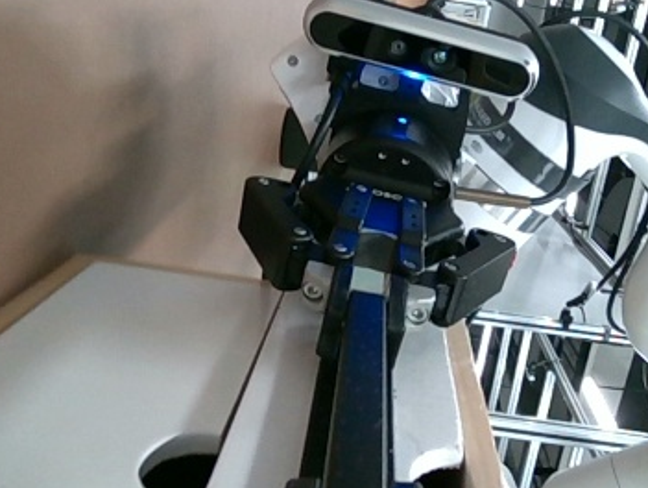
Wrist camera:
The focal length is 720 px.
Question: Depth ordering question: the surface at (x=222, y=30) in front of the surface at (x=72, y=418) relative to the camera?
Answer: No.

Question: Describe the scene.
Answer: A black robotic gripper with a silver-edged camera mounted above it fills the middle of the view, with blue lights glowing on it. White panels with wooden edges lie below and to the left, one with a dark rounded opening. A plain tan surface with a shadow is at the upper left, and metal framing and white robot parts are on the right.

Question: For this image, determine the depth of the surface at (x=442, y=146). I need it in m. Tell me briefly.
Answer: Roughly 0.339 m from the viewpoint.

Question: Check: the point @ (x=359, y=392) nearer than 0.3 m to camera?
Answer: Yes.

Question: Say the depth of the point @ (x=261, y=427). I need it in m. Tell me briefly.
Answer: Maybe 0.235 m.

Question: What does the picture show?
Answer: It shows a black robotic gripper with a camera mounted on it, over white panels with wooden edges, with metal framing to the right.

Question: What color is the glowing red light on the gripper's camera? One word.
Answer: Blue

